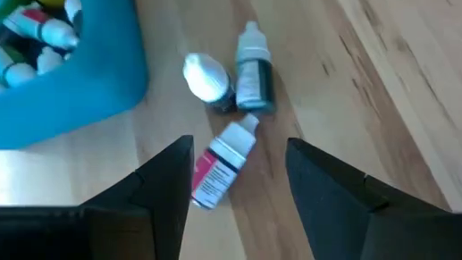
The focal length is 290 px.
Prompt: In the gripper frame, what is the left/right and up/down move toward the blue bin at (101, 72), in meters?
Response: left by 0.066 m, then up by 0.021 m

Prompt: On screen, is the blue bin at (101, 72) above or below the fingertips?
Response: above

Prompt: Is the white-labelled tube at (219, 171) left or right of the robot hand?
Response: left

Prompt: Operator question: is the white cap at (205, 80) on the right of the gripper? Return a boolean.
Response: false

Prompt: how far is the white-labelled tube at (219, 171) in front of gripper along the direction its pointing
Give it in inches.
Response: roughly 0.6 in

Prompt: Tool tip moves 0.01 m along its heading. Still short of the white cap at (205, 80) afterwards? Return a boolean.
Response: true

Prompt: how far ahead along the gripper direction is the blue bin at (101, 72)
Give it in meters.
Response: roughly 0.037 m

